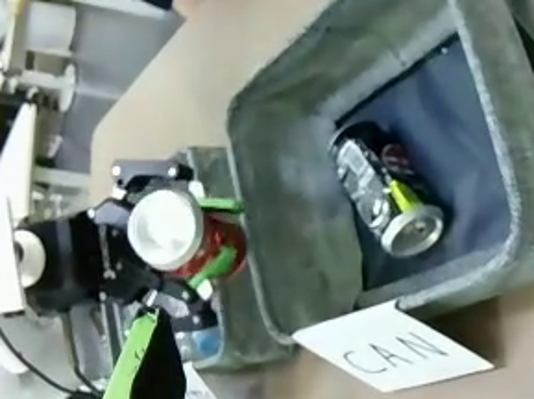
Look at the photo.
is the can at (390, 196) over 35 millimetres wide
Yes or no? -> Yes
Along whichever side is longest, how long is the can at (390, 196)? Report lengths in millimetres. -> Approx. 115 millimetres
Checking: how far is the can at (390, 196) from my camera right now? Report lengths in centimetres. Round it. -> Approx. 50 centimetres
